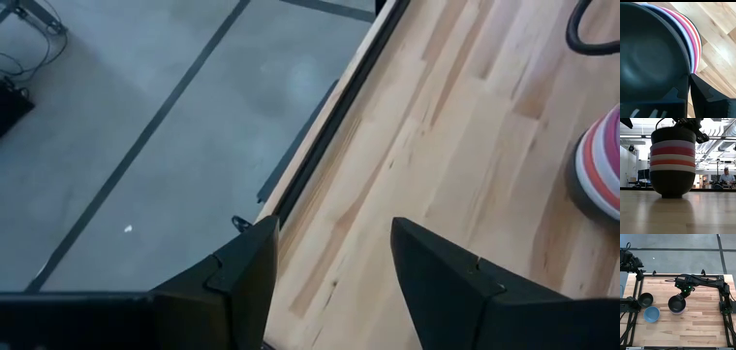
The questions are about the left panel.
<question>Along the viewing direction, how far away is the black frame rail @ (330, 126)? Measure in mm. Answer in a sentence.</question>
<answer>The depth of the black frame rail @ (330, 126) is 535 mm.</answer>
